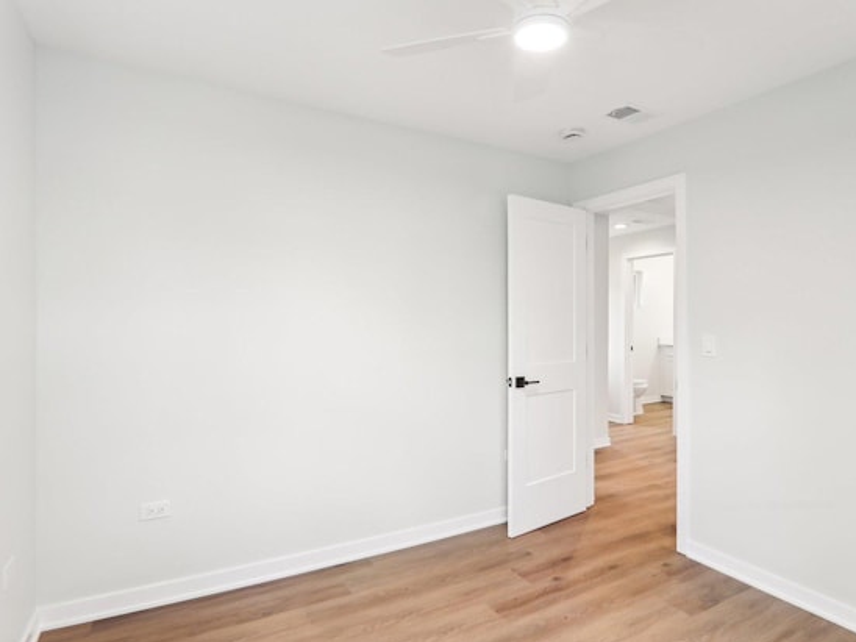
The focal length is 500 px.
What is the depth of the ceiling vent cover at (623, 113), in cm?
294.5
